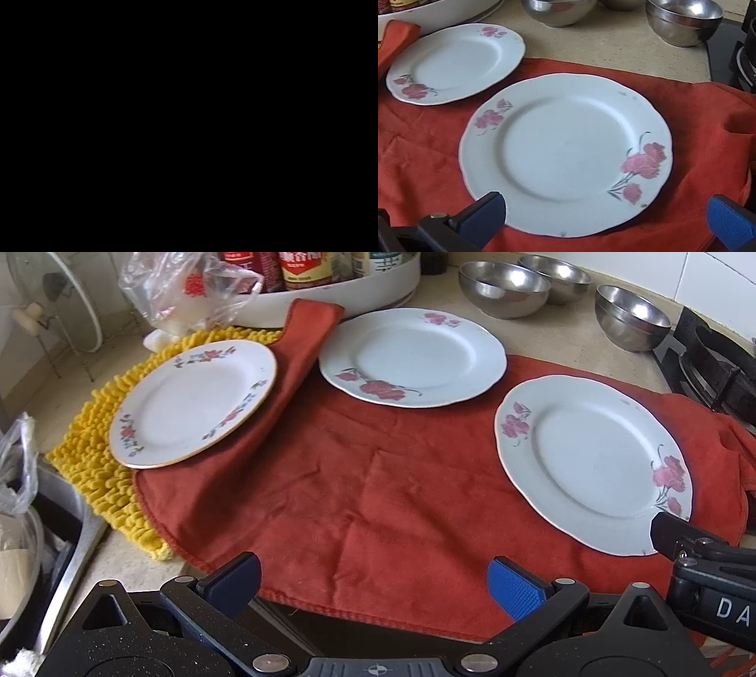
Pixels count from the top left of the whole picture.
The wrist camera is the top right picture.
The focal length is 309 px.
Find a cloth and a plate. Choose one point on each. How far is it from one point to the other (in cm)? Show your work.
Cloth: at (387, 164), depth ≈ 23.0 cm
Plate: at (566, 155), depth ≈ 25.4 cm
Difference in the image plane ≈ 16.8 cm
Depth difference = 25.4 - 23.0 = 2.4 cm
Total distance = √(difference in the image plane² + depth difference²) = √(16.8² + 2.4²) = 17.0 cm
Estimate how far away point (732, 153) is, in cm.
23.0
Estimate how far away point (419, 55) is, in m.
0.346
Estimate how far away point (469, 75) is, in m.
0.324
